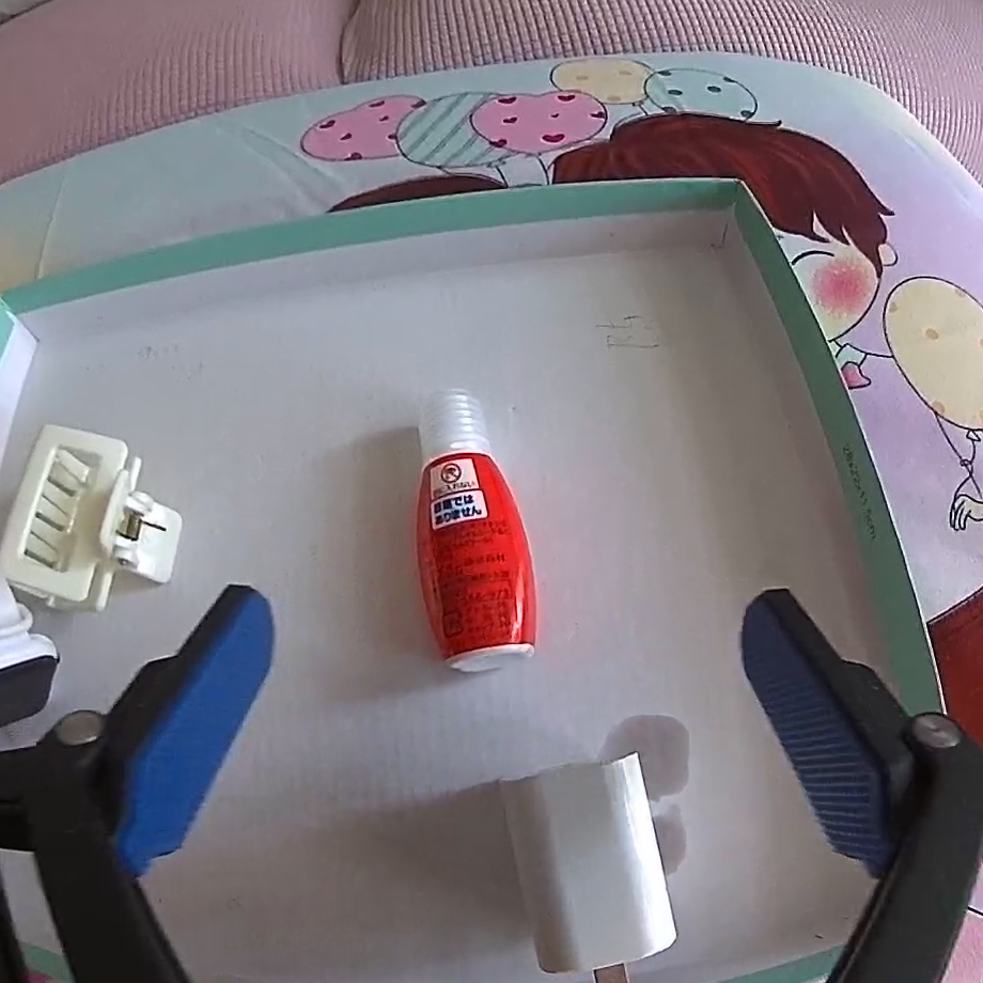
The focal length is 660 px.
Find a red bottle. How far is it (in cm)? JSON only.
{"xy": [474, 556], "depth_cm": 15.5}
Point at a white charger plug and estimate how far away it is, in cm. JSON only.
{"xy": [592, 876], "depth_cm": 9.7}
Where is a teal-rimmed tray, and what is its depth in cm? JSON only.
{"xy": [822, 363], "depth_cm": 17.2}
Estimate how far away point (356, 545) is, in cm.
17.7
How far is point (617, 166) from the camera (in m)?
0.254
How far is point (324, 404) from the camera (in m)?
0.202
